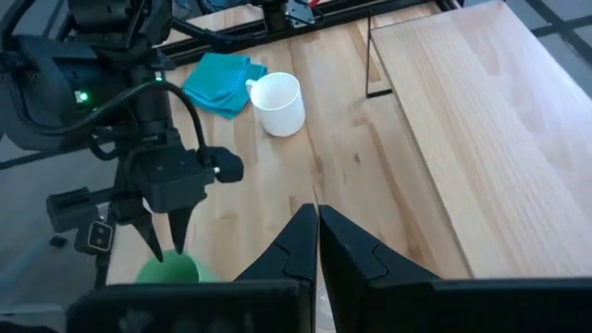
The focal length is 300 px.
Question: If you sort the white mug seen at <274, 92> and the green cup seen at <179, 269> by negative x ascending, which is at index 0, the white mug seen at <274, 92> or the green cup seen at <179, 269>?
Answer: The white mug

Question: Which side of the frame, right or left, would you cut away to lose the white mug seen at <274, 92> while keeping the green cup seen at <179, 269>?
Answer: Right

